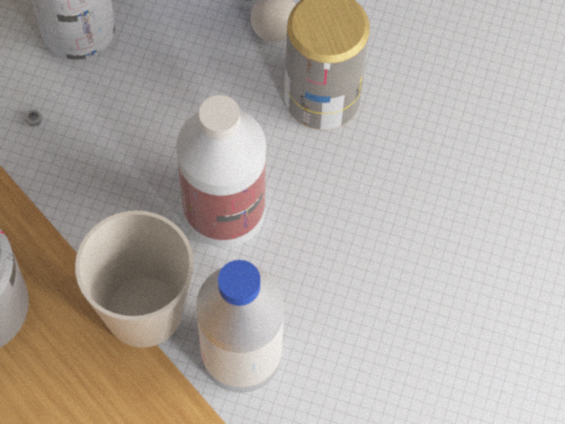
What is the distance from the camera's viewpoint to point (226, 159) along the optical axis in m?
1.089

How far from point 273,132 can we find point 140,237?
0.586 feet

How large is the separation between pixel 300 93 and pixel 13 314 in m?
0.295

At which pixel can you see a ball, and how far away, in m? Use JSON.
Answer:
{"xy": [271, 18], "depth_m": 1.256}

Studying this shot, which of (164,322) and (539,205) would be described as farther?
(539,205)

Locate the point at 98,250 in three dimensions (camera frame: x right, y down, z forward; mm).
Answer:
(-142, 30, 1124)

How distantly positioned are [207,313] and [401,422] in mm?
199

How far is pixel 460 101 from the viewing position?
1.270 metres

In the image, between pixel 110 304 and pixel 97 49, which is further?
pixel 97 49

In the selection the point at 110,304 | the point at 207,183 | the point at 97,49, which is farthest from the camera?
the point at 97,49

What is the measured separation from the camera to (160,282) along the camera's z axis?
1.190 meters

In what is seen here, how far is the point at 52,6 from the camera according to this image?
119.8 centimetres

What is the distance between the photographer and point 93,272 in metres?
1.130

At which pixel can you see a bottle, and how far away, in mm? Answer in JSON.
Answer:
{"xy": [222, 173], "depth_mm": 1095}

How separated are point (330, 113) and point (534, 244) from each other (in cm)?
20.3

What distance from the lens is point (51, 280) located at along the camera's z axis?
119.3cm

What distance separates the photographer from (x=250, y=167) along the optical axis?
110.2 centimetres

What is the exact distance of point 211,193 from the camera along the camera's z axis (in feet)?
3.658

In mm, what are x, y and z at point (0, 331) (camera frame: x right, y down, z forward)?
(-220, 93, 1138)
